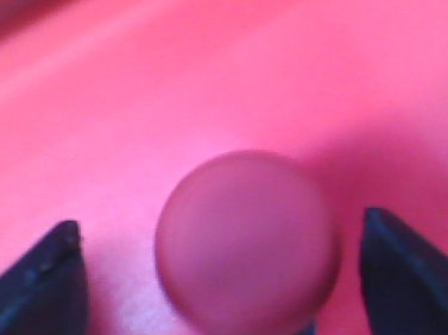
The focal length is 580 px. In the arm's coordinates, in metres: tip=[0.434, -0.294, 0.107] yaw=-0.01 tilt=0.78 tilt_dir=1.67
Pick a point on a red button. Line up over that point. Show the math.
Red button: pixel (247, 245)
Where the gripper would land: (233, 262)
Gap right in the picture: about 0.004 m
Gap up in the picture: about 0.004 m
Picture right, in the arm's axes = (cos(yaw), sin(yaw)) = (cos(-0.01), sin(-0.01)) = (1.000, -0.010)
Picture up, in the arm's axes = (-sin(yaw), cos(yaw)) = (0.010, 1.000)
Move = gap right * picture right + gap up * picture up = 0.004 * (1.000, -0.010) + 0.004 * (0.010, 1.000) = (0.004, 0.004) m
New position = tip + move = (0.434, -0.294) + (0.004, 0.004) = (0.438, -0.290) m
Distance to move = sqrt(0.004^2 + 0.004^2) = 0.006 m
Lined up before moving (within 0.02 m)? 0.006 < 0.02, so yes
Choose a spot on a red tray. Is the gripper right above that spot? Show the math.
Red tray: pixel (339, 30)
Where the gripper would land: (233, 262)
Gap right in the picture: about 0.035 m
Gap up in the picture: about 0.092 m
Picture right, in the arm's axes = (cos(yaw), sin(yaw)) = (cos(-0.01), sin(-0.01)) = (1.000, -0.010)
Picture up, in the arm's axes = (-sin(yaw), cos(yaw)) = (0.010, 1.000)
Move = gap right * picture right + gap up * picture up = 0.035 * (1.000, -0.010) + 0.092 * (0.010, 1.000) = (0.036, 0.092) m
New position = tip + move = (0.434, -0.294) + (0.036, 0.092) = (0.470, -0.202) m
Distance to move = sqrt(0.036^2 + 0.092^2) = 0.099 m
Lined up (within 0.02 m)? 0.099 >= 0.02, so no
